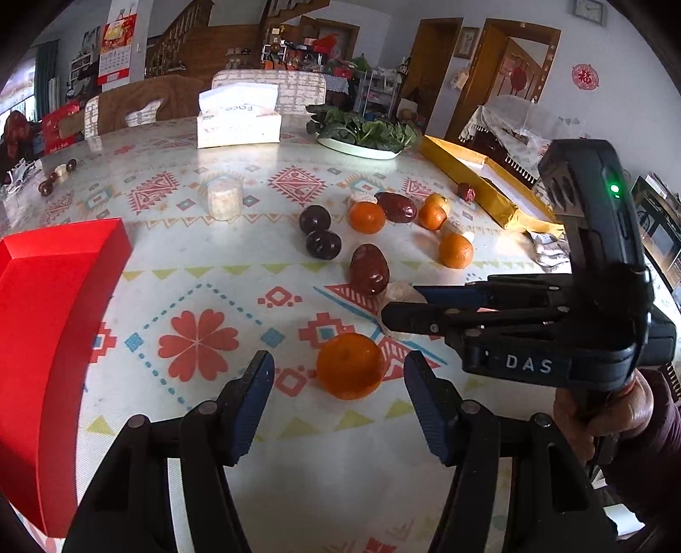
Question: Is the large brown date at pixel 370,273 small enough across to fit a 0.01 m opening?
A) Yes
B) No
Answer: B

Question: Which is at less depth: the yellow box at pixel 441,152 or the large brown date at pixel 370,273?
A) the yellow box
B) the large brown date
Answer: B

